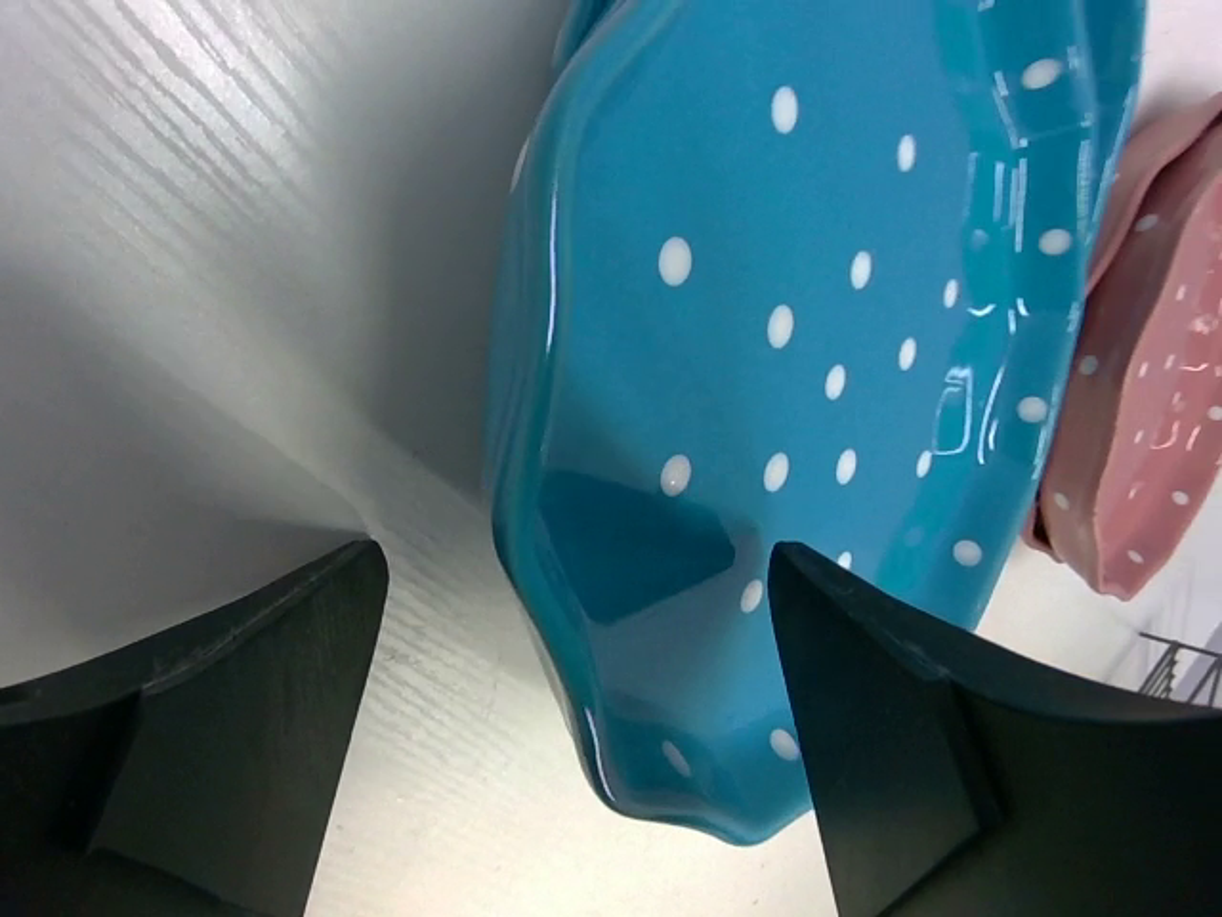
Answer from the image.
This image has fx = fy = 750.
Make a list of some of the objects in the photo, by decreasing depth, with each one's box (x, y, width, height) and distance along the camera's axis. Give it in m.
pink polka dot dish: [1027, 96, 195, 504], 0.317 m
blue polka dot dish: [485, 0, 659, 842], 0.180 m

